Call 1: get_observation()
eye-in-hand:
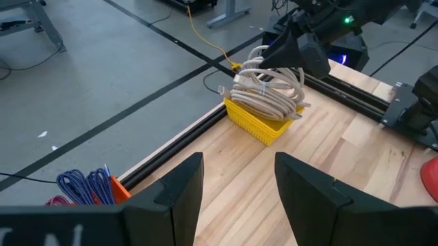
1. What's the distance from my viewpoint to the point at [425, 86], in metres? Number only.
0.46
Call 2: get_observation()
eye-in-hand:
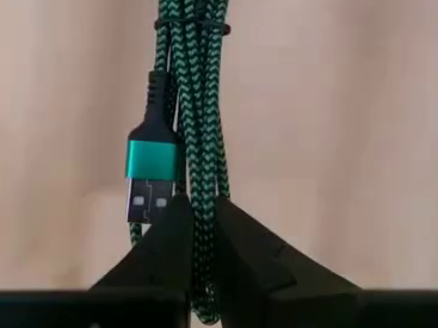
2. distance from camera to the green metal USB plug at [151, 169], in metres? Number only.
0.10
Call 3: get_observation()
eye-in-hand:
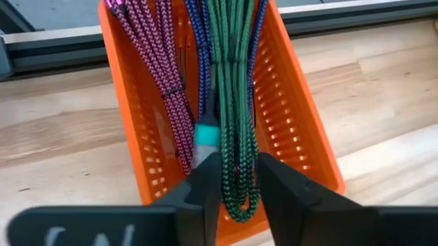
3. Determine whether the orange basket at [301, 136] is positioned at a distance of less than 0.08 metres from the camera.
no
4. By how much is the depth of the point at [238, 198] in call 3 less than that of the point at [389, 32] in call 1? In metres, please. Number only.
2.69
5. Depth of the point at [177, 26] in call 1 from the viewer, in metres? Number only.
2.75
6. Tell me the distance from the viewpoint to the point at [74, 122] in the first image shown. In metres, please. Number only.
1.65
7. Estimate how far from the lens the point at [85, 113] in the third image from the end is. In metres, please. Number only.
1.72
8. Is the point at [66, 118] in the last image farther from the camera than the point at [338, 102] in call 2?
no
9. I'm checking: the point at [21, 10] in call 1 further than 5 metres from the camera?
no
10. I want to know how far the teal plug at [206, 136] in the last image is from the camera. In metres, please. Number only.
0.11
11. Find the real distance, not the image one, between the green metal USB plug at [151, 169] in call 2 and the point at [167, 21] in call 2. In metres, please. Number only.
0.04
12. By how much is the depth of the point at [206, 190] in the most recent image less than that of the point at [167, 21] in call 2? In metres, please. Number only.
0.03
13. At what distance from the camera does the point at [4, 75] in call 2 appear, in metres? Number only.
0.20
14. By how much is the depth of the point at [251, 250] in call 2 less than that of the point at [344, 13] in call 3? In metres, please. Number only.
0.18
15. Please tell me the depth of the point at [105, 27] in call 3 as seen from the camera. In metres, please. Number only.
0.13
